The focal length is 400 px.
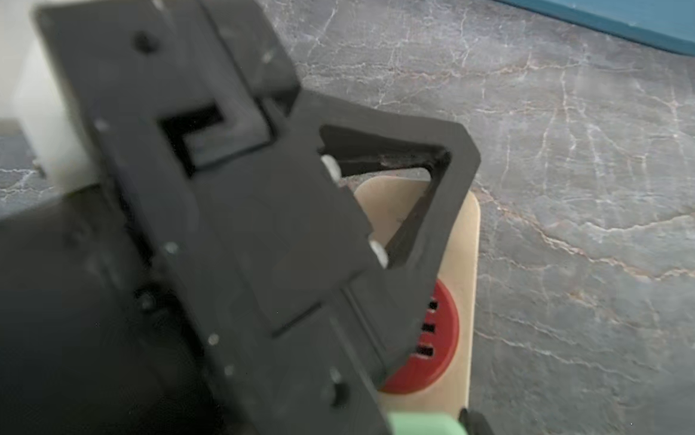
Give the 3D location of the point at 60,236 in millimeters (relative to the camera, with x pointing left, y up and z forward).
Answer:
(43, -3, 66)

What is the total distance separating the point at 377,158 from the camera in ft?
0.39

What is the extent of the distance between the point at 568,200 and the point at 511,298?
0.05 m

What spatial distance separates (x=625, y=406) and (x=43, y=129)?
167mm

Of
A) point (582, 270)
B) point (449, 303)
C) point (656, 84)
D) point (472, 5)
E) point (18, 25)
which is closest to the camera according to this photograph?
point (18, 25)

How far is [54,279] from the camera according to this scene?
0.06 meters

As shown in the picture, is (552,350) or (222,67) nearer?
(222,67)

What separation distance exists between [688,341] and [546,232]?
2.28 inches

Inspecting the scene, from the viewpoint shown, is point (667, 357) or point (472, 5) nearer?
point (667, 357)

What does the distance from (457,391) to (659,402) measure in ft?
0.24

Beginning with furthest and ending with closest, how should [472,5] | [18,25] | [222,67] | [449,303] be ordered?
[472,5], [449,303], [18,25], [222,67]

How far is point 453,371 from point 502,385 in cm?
3.3

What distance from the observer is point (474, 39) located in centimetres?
19.4

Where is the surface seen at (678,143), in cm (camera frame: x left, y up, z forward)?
(-14.0, 2.9, 15.2)

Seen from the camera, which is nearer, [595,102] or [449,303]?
[449,303]

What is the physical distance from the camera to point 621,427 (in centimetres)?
12.3

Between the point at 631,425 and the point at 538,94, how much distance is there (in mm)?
128

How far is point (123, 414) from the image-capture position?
0.06 m

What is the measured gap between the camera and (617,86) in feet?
0.55

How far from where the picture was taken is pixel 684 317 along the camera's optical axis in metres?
0.13

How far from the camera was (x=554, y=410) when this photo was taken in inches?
5.11

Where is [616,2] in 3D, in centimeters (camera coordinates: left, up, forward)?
(-13.4, 10.0, 18.2)

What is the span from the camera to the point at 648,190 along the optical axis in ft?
0.49
